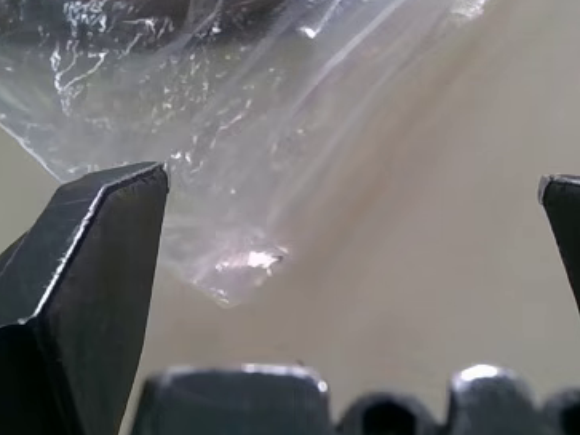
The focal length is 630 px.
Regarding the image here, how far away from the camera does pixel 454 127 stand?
178 millimetres

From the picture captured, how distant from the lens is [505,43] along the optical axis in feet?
0.625

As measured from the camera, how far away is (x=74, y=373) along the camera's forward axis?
6.5cm

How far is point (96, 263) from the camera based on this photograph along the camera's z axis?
0.235 ft

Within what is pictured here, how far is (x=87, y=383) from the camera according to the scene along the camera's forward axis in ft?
0.223

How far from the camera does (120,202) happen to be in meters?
0.080

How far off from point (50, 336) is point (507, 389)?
42mm

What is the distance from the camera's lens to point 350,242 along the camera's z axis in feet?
0.527

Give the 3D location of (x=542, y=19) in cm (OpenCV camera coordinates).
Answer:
(8.0, -6.3, 19.3)

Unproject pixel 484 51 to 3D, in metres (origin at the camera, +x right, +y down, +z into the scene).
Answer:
(0.060, -0.051, 0.190)

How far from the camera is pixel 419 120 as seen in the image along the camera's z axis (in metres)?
0.181

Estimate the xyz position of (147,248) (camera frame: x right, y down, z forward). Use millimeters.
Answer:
(-21, 4, 94)

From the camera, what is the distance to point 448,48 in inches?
7.47
